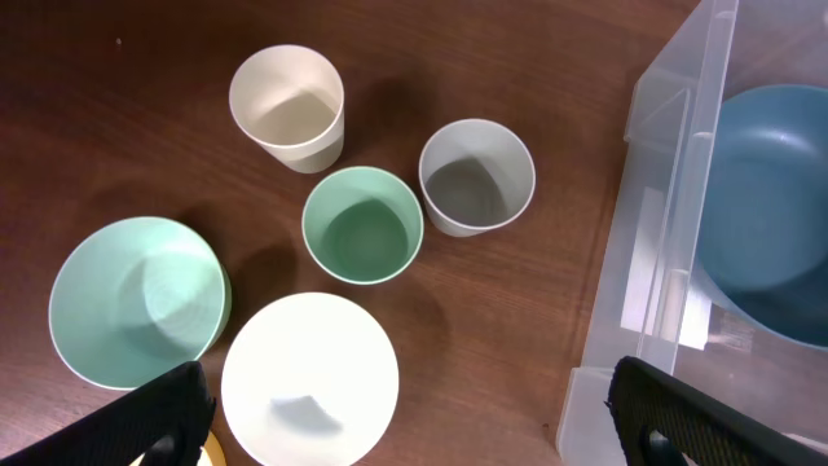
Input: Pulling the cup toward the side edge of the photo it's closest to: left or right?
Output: Left
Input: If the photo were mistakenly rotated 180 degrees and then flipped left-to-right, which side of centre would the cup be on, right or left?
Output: Left
